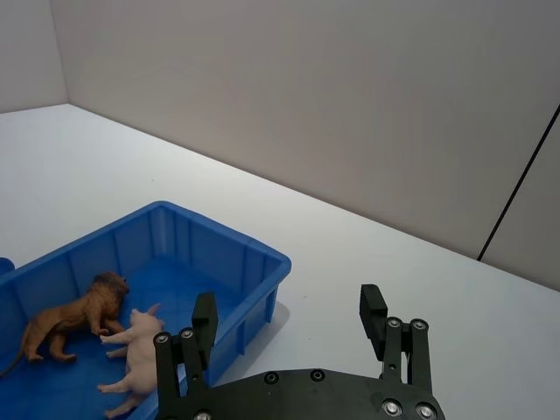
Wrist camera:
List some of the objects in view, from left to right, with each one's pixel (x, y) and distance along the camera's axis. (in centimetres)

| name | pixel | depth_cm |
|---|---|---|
| brown lion figurine | [98, 309] | 30.2 |
| pink pig figurine | [140, 379] | 25.4 |
| blue plastic bin | [168, 255] | 41.4 |

